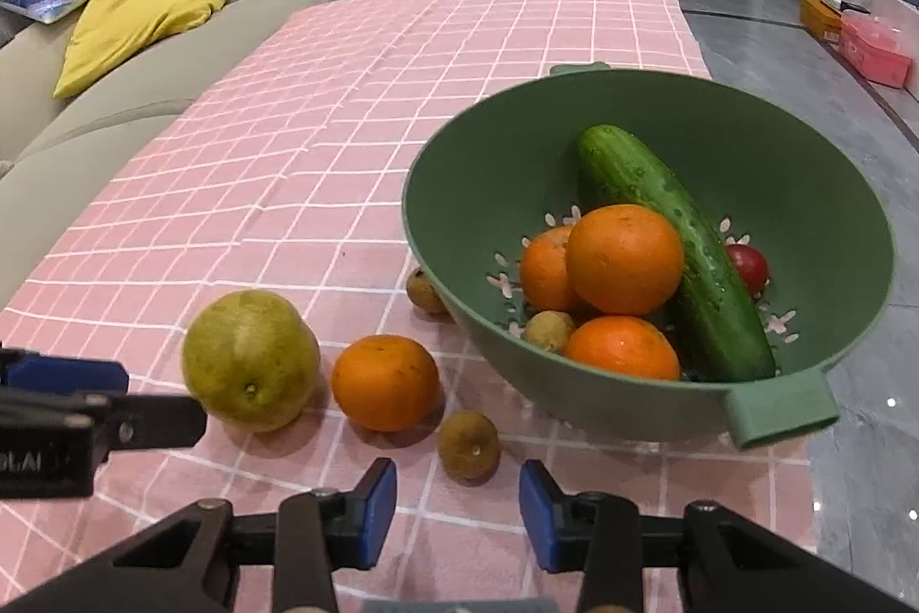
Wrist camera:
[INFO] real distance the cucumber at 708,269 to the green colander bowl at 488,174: 114 millimeters
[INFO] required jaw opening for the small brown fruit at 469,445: 25 millimeters
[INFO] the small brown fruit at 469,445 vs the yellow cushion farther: the yellow cushion
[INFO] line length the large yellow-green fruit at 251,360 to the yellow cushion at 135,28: 1249 millimeters
